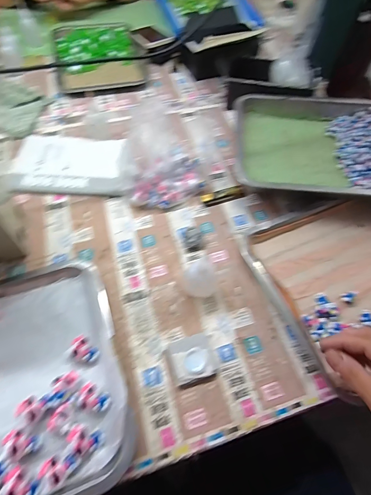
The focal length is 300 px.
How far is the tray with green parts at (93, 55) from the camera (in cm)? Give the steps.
Endpoints: (55, 59), (143, 59)
Actual size ≈ 22.0 cm
Apparent size = 143 - 55 = 88 px
Depth = focal length × actual size / apparent size = 300 × 22.0 / 88 = 75.0 cm
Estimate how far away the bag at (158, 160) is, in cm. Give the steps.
Endpoints: (158, 98), (158, 209)
Actual size ≈ 18.6 cm
Apparent size = 209 - 98 = 111 px
Depth = focal length × actual size / apparent size = 300 × 18.6 / 111 = 50.3 cm
